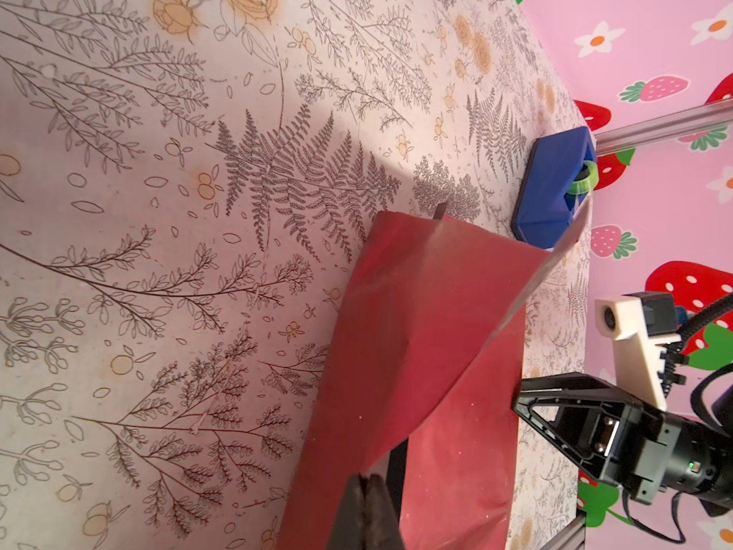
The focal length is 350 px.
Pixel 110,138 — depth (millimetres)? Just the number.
169
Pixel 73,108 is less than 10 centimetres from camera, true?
No.
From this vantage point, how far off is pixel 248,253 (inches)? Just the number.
8.4
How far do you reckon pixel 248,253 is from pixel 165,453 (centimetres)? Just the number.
11.0
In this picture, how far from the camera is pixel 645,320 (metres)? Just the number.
0.281
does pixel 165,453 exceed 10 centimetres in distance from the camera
Yes.
